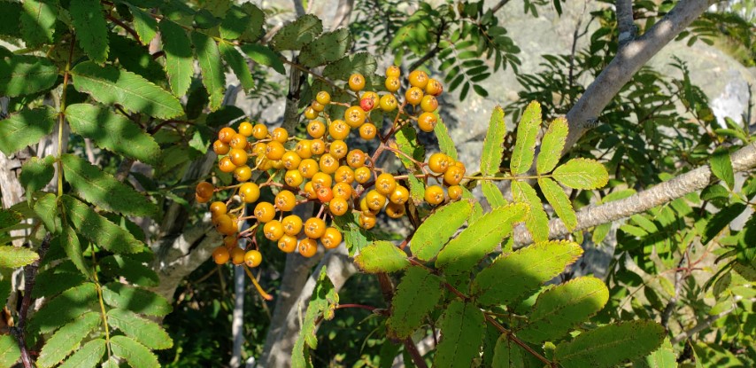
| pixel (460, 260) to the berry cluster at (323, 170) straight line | 70 millimetres |
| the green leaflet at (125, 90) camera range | 344 millimetres |
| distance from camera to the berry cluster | 323 millimetres |
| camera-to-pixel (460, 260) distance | 299 millimetres |
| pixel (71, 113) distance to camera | 341 millimetres |
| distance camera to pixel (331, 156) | 323 millimetres |
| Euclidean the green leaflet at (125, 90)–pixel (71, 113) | 26 millimetres |
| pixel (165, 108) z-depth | 347 millimetres |
